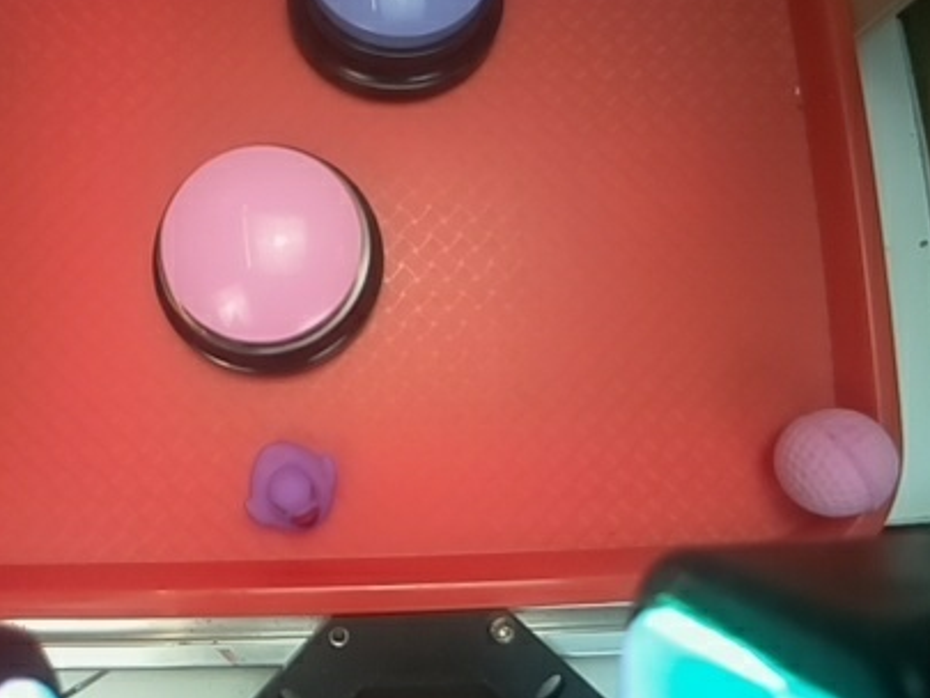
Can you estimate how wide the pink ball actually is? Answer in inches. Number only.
1.8
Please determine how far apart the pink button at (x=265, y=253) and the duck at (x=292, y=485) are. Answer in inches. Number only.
3.3
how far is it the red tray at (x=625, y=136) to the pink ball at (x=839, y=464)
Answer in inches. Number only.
6.2
